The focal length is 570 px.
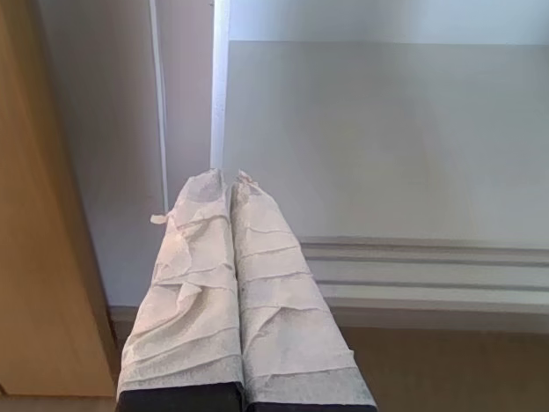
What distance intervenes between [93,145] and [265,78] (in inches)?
24.80

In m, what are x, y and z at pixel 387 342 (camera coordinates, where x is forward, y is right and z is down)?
(0.872, 0.159, 0.199)

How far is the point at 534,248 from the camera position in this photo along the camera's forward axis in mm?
917

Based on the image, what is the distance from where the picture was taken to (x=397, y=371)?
843 mm

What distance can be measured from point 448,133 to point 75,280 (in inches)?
29.32

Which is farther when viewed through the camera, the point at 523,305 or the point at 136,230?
the point at 523,305

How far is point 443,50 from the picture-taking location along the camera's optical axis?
3.961ft

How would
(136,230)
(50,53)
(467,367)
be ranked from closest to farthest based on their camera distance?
(50,53) < (136,230) < (467,367)

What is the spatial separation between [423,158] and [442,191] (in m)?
0.072

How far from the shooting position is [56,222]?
0.433 metres

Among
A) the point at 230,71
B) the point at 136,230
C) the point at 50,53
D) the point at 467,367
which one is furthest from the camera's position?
the point at 230,71

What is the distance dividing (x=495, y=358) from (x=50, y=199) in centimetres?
70.0

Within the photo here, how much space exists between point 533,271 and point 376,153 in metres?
0.290

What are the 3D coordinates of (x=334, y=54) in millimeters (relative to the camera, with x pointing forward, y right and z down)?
(1175, 112, -297)

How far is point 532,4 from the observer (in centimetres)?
117.1

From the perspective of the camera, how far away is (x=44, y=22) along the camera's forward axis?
41.6cm

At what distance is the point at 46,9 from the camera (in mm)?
409

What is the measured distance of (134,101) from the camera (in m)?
0.486

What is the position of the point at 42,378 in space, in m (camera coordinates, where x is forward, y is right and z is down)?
(0.689, -0.294, 0.222)

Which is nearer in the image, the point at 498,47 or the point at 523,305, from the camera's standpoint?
the point at 523,305

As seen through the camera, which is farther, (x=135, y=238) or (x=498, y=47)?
(x=498, y=47)

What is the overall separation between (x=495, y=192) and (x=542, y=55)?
1.321ft

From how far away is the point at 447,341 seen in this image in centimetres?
88.4
